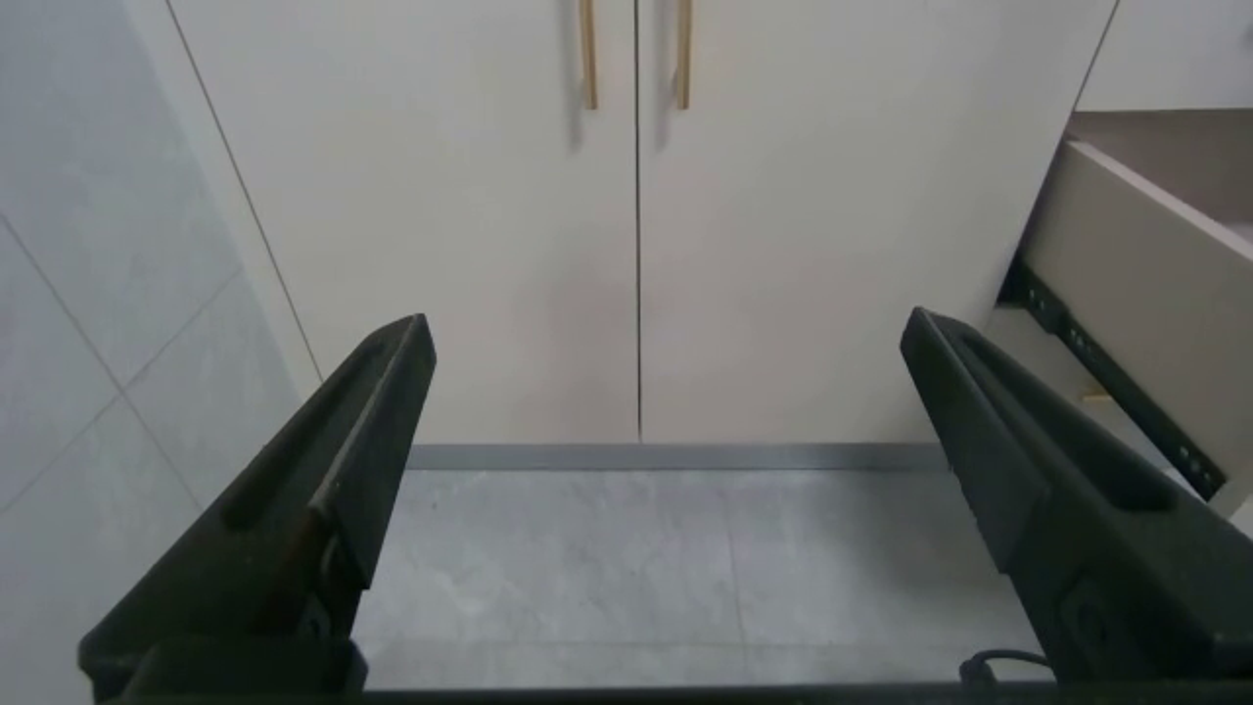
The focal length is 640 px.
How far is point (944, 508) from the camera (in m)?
0.931
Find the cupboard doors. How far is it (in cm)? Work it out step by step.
Location: (490, 216)
Edges: (259, 221), (635, 221)
Size in the image = 635 - 259 = 376 px
True size ≈ 40.1 cm
Depth = focal length * true size / size in the image = 640 * 40.1 / 376 = 68.3 cm
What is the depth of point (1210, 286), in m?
0.469
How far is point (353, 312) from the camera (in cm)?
75.4
